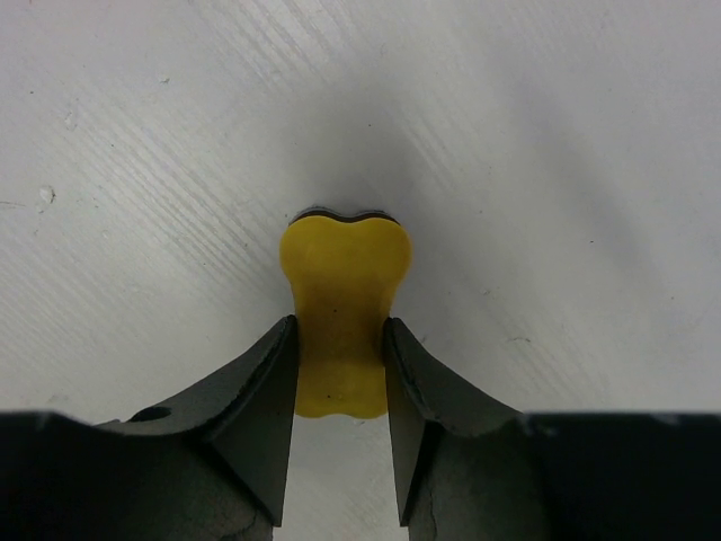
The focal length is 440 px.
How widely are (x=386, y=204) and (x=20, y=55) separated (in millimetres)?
118

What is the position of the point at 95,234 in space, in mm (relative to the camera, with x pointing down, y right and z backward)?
(-14, -89, -148)

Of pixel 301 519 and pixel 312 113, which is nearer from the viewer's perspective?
pixel 312 113

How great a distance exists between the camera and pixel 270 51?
131 mm

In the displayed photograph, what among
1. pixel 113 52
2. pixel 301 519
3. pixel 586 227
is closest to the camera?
pixel 113 52

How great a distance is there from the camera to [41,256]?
15.0cm

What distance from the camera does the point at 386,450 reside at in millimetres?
181

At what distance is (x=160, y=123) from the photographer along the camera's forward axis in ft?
0.45

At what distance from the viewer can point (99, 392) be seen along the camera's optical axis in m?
0.17

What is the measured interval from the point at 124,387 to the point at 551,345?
0.16 m

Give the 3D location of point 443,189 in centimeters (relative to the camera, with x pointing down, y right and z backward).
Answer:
(-2.8, 2.8, -14.6)

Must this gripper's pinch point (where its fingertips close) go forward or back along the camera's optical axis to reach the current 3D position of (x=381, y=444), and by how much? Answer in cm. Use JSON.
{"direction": "forward", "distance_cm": 3.1}

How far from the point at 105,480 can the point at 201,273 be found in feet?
0.38

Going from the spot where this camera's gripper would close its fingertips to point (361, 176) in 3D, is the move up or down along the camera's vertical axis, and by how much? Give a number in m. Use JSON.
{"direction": "up", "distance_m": 0.049}

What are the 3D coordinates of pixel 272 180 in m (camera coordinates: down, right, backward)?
(-0.031, -0.028, -0.144)

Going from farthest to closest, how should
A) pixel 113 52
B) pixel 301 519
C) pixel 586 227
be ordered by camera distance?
pixel 301 519
pixel 586 227
pixel 113 52

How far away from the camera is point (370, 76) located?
0.440 ft

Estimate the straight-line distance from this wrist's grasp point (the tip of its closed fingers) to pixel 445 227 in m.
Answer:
0.05

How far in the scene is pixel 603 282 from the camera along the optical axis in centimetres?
15.9

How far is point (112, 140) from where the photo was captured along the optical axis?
138mm

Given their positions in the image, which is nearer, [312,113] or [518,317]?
[312,113]

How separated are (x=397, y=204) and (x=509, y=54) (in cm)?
5.6

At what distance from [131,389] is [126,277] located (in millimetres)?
46

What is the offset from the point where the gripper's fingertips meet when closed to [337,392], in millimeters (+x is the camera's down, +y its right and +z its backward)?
(23, -2, -1)

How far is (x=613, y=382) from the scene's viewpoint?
173 millimetres

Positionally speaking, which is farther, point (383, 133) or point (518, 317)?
point (518, 317)

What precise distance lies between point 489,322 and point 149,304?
0.12 m
